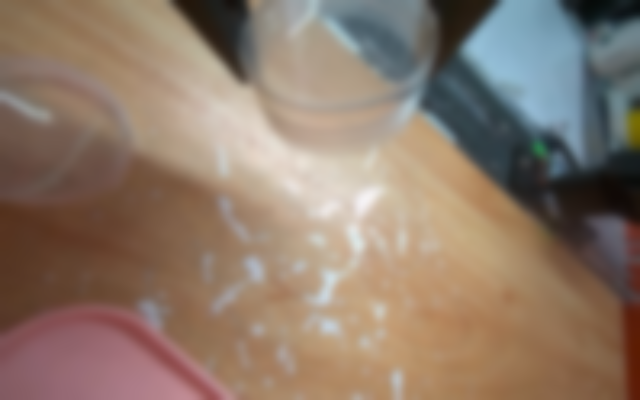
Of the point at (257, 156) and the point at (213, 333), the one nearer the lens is the point at (213, 333).
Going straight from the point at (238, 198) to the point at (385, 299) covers 135 mm.
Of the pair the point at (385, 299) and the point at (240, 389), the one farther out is the point at (385, 299).
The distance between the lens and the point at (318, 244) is 179 mm.
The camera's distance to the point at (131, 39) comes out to 155 mm.
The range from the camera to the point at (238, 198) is 162 mm.
